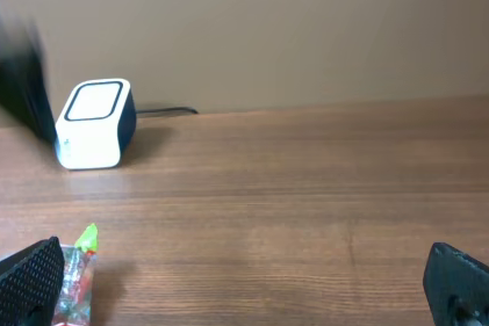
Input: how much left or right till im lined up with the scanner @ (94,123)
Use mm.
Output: Probably 199 mm left.
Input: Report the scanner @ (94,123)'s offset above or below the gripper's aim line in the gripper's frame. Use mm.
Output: Shift 136 mm down.
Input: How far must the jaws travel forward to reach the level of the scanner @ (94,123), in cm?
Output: About 37.5 cm, forward only.
